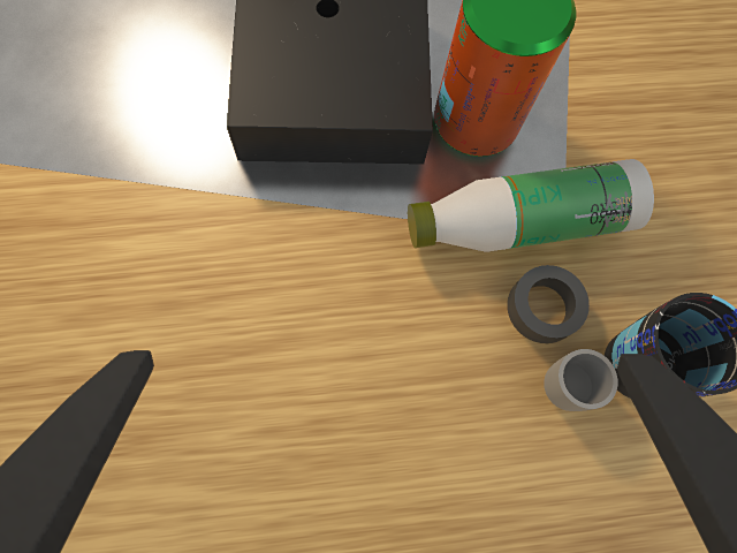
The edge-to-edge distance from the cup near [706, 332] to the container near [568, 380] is 7mm.
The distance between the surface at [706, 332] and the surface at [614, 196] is 101mm.
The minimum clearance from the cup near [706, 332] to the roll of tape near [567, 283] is 23mm.
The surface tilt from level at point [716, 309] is 89 deg.
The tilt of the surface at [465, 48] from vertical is 0 deg.
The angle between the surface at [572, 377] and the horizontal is 0 deg.
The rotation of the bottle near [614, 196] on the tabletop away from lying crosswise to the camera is 10 deg.
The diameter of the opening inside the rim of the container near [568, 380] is 31mm.
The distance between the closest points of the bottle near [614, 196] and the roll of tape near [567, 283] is 15mm.
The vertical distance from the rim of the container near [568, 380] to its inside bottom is 30mm.
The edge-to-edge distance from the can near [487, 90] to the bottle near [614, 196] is 30mm.
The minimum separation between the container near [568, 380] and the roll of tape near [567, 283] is 12mm.
